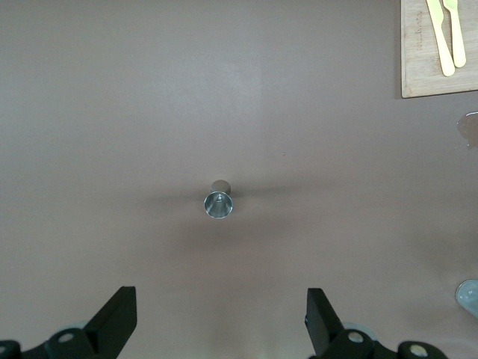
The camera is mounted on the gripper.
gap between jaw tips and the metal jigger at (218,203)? approx 33.5 cm
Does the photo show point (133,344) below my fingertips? yes
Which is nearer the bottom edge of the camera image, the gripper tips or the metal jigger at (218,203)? the gripper tips
